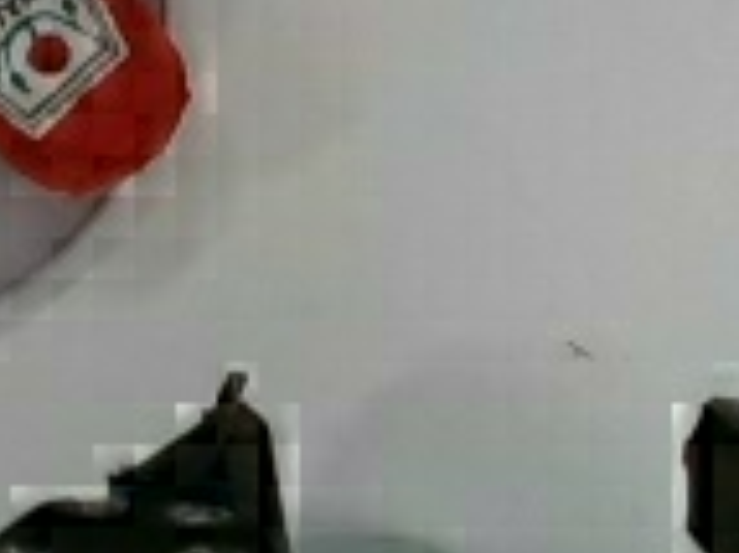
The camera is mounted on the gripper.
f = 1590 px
Under 30 cm from the camera, pixel (x=519, y=395)? (Y/N)
N.

I want to know how far pixel (x=472, y=193) is from the camera. Report lengths in cm. Just the number.
58.0

Estimate the camera's range to pixel (x=214, y=271). Report lengths in cm. Just the number.
56.3

Depth reading at pixel (x=49, y=209) (cm)? Just the number.
54.1

Find the depth of pixel (x=447, y=85). Report lengths in cm. Just the number.
57.7

Estimate how far pixel (x=658, y=307) lies from pixel (x=49, y=209) in the physical scene. Report lengths in cm. Just the number.
22.3

